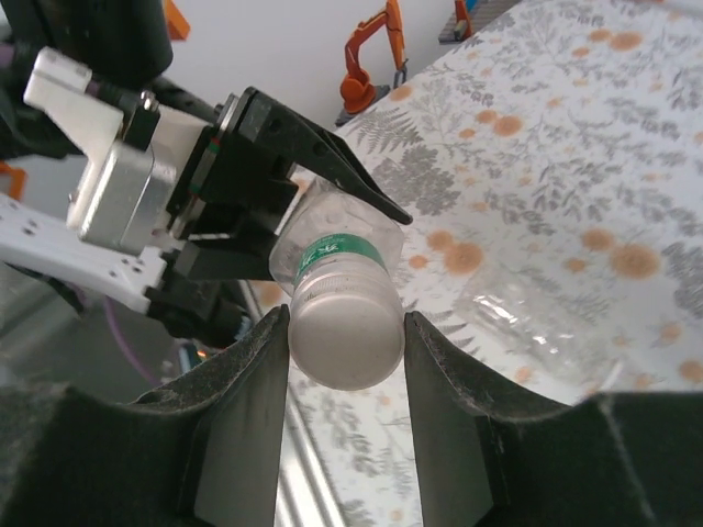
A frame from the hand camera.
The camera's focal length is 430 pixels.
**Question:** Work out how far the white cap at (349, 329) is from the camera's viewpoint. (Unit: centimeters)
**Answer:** 14 centimeters

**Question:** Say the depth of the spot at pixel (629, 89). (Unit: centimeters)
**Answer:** 55 centimeters

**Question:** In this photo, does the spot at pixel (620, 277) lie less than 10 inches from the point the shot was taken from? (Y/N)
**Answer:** N

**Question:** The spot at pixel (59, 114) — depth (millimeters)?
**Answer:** 155 millimeters

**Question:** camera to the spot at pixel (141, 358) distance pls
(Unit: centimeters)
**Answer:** 64 centimeters

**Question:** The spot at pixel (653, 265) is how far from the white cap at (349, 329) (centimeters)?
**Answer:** 41 centimeters

